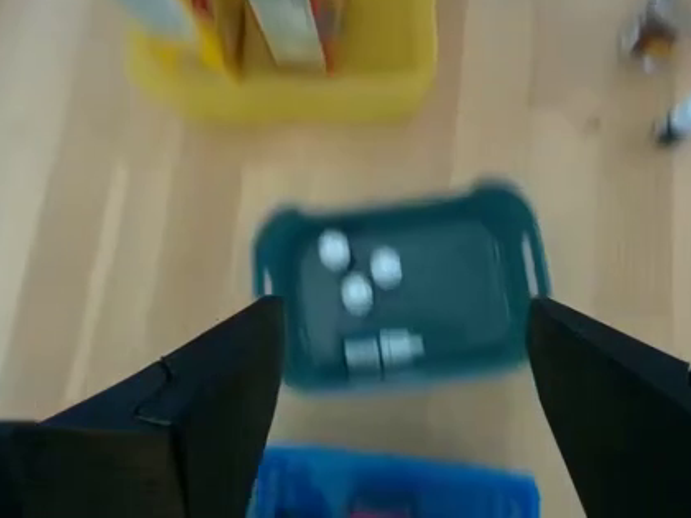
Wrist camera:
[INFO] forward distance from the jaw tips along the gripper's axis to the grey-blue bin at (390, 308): 201 mm
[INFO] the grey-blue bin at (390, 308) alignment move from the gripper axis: 11 mm to the right and 107 mm down
